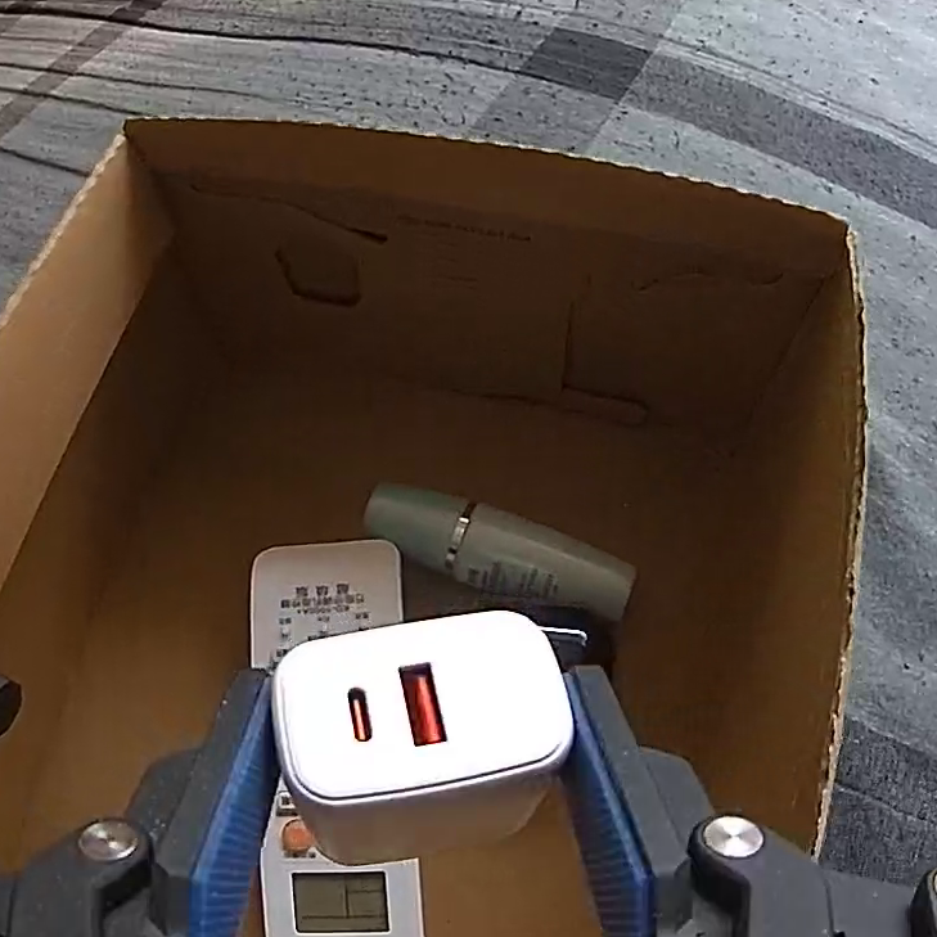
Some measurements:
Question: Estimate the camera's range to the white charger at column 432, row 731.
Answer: 0.109 m

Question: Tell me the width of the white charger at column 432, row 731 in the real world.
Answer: 0.042 m

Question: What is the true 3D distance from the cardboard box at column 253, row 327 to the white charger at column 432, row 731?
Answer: 0.214 m

